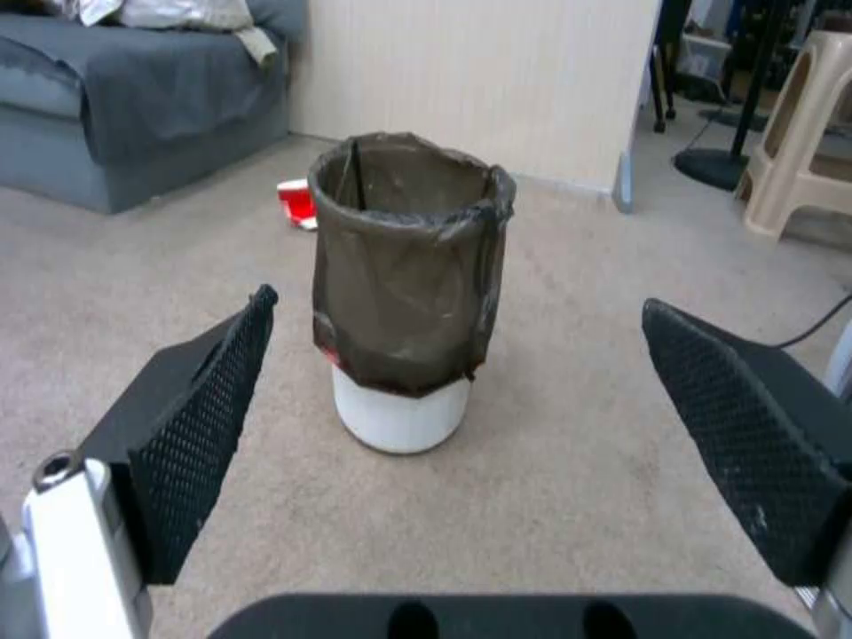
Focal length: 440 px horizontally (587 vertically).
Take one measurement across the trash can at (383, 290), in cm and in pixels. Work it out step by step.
Physical span ≈ 22.5 cm
Edges: (313, 279), (497, 308)
Span in the image = sqrt((497 - 313)^2 + (308 - 279)^2) = 186 px
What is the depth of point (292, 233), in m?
1.04
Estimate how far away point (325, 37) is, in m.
1.50
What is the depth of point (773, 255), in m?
1.20
